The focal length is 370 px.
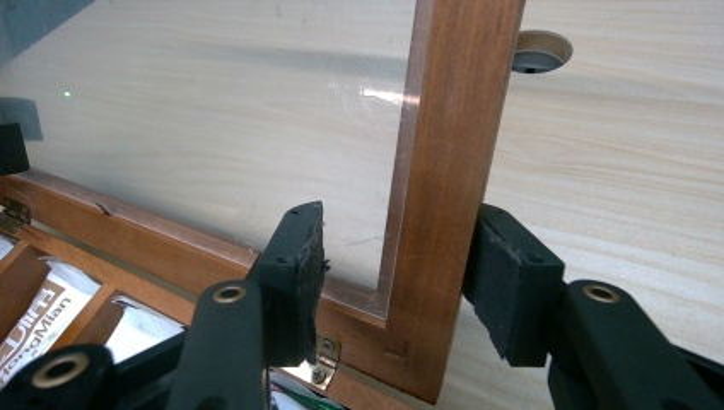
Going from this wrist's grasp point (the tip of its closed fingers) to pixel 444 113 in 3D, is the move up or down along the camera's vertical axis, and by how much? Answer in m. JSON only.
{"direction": "up", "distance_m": 0.025}

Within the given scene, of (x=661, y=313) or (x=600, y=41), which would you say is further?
(x=600, y=41)

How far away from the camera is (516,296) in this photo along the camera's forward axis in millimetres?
71

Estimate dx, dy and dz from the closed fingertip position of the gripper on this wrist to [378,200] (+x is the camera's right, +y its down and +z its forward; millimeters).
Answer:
(1, -9, 94)

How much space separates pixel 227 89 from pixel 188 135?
5.2 centimetres

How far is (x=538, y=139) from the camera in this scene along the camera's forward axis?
0.208 metres

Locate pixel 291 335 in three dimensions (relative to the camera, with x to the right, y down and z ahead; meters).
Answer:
(-0.014, 0.026, 0.075)

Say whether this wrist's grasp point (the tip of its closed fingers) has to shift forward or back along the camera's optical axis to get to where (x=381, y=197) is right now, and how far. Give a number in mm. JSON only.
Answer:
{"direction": "forward", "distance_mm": 95}

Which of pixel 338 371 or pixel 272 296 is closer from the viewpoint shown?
pixel 272 296

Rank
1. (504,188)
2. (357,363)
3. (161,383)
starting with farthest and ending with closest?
(504,188) > (357,363) > (161,383)

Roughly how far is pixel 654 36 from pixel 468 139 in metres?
0.250

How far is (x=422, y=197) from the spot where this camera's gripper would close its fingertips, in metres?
0.034

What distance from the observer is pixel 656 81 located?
0.214 meters

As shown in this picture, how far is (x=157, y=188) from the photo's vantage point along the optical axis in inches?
9.77

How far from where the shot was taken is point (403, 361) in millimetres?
87

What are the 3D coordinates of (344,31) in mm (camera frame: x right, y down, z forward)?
(-15, -147, 314)

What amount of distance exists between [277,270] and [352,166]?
0.157m

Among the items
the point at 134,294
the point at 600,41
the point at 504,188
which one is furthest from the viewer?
the point at 600,41

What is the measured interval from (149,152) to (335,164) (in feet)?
0.490

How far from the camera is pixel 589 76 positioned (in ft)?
0.745

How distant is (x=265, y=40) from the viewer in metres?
0.334

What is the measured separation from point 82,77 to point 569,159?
43.5 centimetres

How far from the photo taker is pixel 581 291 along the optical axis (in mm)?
67

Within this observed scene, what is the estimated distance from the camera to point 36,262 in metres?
0.171

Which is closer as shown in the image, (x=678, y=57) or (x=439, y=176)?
(x=439, y=176)

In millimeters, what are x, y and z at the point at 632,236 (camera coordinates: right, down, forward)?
(123, 14, 167)

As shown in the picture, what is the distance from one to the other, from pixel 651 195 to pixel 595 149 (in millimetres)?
35
